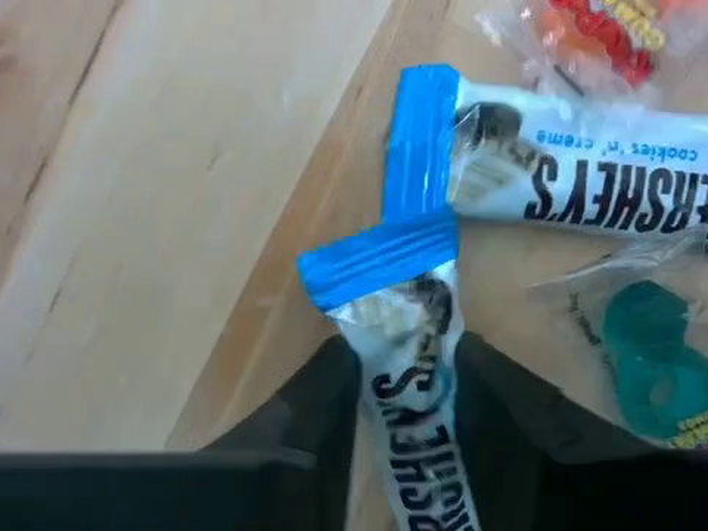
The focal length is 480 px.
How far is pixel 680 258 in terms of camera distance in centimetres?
10.7

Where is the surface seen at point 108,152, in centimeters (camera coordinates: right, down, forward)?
(-4.8, -2.2, 9.3)

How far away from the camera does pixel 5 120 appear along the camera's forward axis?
0.296 ft

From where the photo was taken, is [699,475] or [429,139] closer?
[699,475]

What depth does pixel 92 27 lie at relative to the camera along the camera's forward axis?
90mm

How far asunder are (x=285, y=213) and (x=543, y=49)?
0.06 metres

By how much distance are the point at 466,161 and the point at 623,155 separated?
3.3 cm

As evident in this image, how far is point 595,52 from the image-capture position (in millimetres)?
98

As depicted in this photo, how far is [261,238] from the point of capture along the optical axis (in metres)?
0.10

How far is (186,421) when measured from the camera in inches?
4.08

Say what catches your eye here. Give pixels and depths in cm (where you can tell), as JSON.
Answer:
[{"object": "blue-and-white candy bar", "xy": [400, 354], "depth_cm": 8.9}, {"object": "teal ring sweet", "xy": [655, 354]}]

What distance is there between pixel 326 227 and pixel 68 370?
0.202ft

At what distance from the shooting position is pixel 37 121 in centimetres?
9.1

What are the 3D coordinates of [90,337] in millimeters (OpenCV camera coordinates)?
(-55, 15, 98)

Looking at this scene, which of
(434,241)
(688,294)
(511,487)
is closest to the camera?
(511,487)

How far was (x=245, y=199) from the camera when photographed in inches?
3.85

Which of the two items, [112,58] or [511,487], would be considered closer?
[511,487]

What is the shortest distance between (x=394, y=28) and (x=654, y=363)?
0.312 ft
